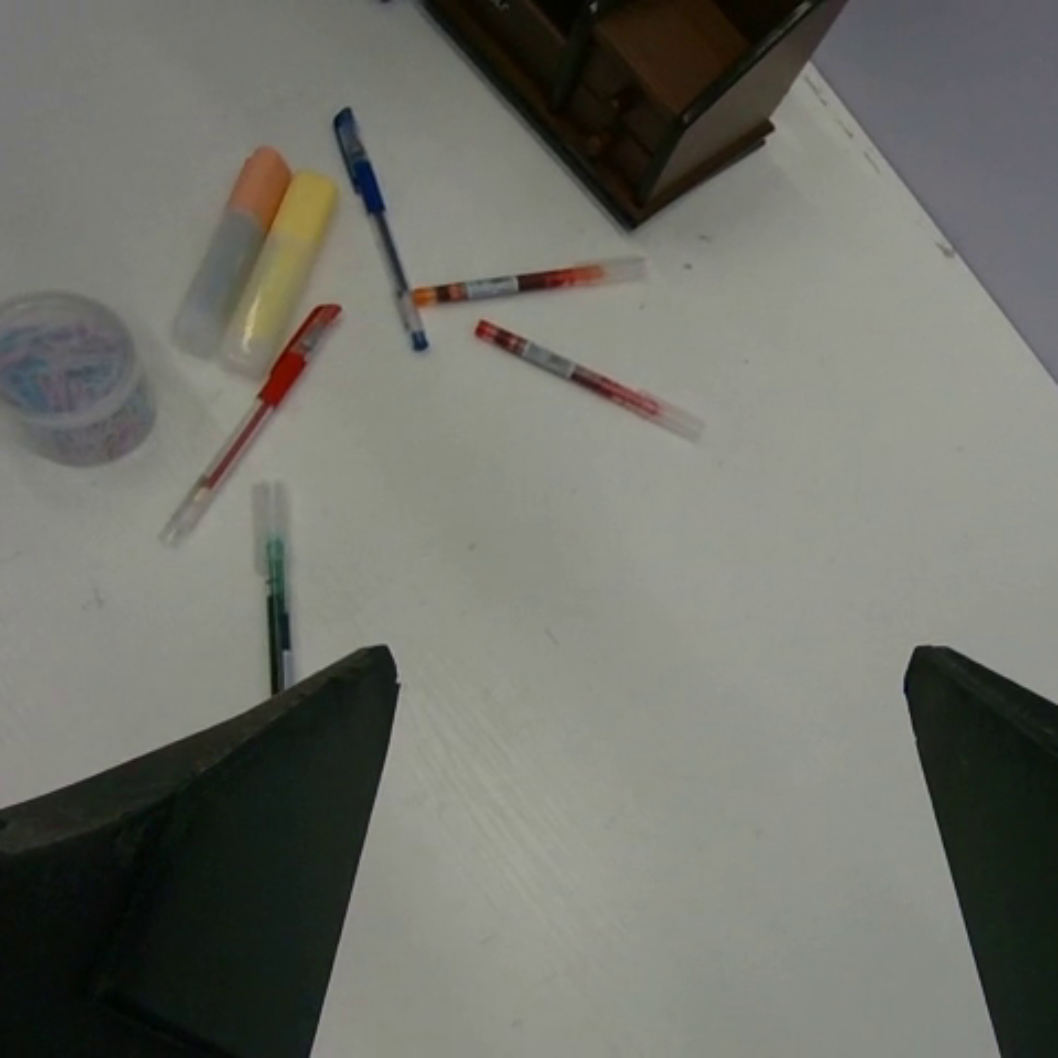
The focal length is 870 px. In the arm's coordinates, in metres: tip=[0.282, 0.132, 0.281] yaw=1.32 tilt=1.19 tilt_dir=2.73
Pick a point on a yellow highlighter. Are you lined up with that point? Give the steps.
Yellow highlighter: at (276, 287)
Spot straight below the gripper: (434, 766)
Offset right in the picture ≈ -0.098 m
Offset up in the picture ≈ 0.232 m
Picture right, in the arm's axes = (cos(yaw), sin(yaw)) = (cos(1.32), sin(1.32)) = (0.248, 0.969)
Picture up, in the arm's axes = (-sin(yaw), cos(yaw)) = (-0.969, 0.248)
Move = offset right * picture right + offset up * picture up = -0.098 * (0.248, 0.969) + 0.232 * (-0.969, 0.248) = (-0.249, -0.037) m
Goal = tip + move = (0.282, 0.132) + (-0.249, -0.037) = (0.033, 0.095) m
Length of the move = sqrt((-0.249)^2 + (-0.037)^2) = 0.252 m
Lined up (within 0.02 m)? 0.252 >= 0.02, so no
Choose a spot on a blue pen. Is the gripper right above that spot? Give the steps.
Blue pen: at (353, 155)
Spot straight below the gripper: (434, 766)
Offset right in the picture ≈ -0.069 m
Offset up in the picture ≈ 0.327 m
Picture right, in the arm's axes = (cos(yaw), sin(yaw)) = (cos(1.32), sin(1.32)) = (0.248, 0.969)
Picture up, in the arm's axes = (-sin(yaw), cos(yaw)) = (-0.969, 0.248)
Move = offset right * picture right + offset up * picture up = -0.069 * (0.248, 0.969) + 0.327 * (-0.969, 0.248) = (-0.334, 0.014) m
Goal = tip + move = (0.282, 0.132) + (-0.334, 0.014) = (-0.052, 0.146) m
Length of the move = sqrt((-0.334)^2 + 0.014^2) = 0.334 m
Lined up (within 0.02 m)? 0.334 >= 0.02, so no
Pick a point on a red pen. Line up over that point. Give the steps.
Red pen: at (300, 351)
Spot straight below the gripper: (434, 766)
Offset right in the picture ≈ -0.082 m
Offset up in the picture ≈ 0.202 m
Picture right, in the arm's axes = (cos(yaw), sin(yaw)) = (cos(1.32), sin(1.32)) = (0.248, 0.969)
Picture up, in the arm's axes = (-sin(yaw), cos(yaw)) = (-0.969, 0.248)
Move = offset right * picture right + offset up * picture up = -0.082 * (0.248, 0.969) + 0.202 * (-0.969, 0.248) = (-0.216, -0.029) m
Goal = tip + move = (0.282, 0.132) + (-0.216, -0.029) = (0.066, 0.103) m
Length of the move = sqrt((-0.216)^2 + (-0.029)^2) = 0.218 m
Lined up already (within 0.02 m)? 0.218 >= 0.02, so no
